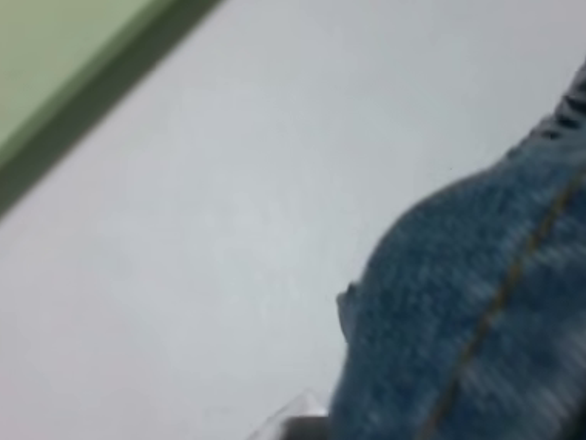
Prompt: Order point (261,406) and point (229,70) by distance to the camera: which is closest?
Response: point (261,406)

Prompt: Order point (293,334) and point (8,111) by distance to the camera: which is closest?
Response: point (293,334)

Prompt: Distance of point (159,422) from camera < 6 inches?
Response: no

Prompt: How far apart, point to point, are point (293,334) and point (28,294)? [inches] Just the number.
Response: 3.2

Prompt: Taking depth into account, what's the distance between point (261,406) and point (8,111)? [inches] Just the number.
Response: 5.1

